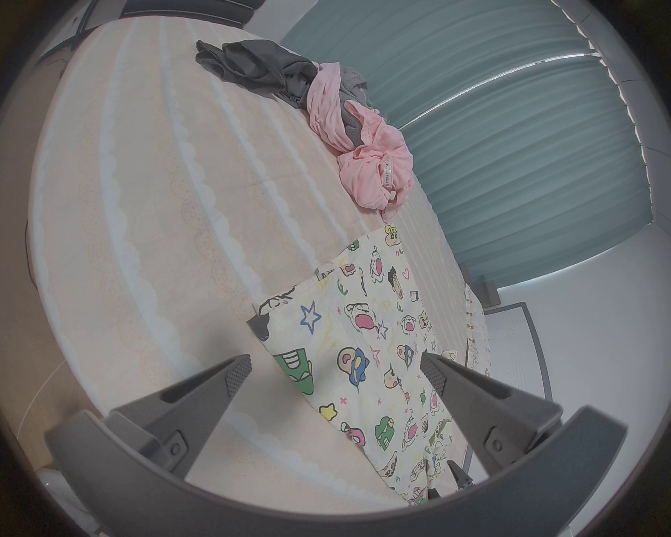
Depth reading at the point at [369, 364]? Answer in cm. Digits only.
Answer:
20.2
What's the depth to the point at [341, 210]? Answer in cm. Digits only.
Answer:
28.5
Using depth, how far is the point at [437, 151] from the point at [369, 364]? Answer in cm. Digits only.
Answer:
154.0
please estimate depth for the point at [404, 229]
Answer in cm. Digits only.
Answer:
48.3
hey which is further back, the point at [437, 151] or the point at [367, 263]
Answer:
point at [437, 151]
So how far away from us is the point at [385, 292] in this picture? Answer in cm. Digits only.
Answer:
29.5
From the camera, how far is the point at [335, 218]? Answer in cm. Digits only.
Answer:
26.4
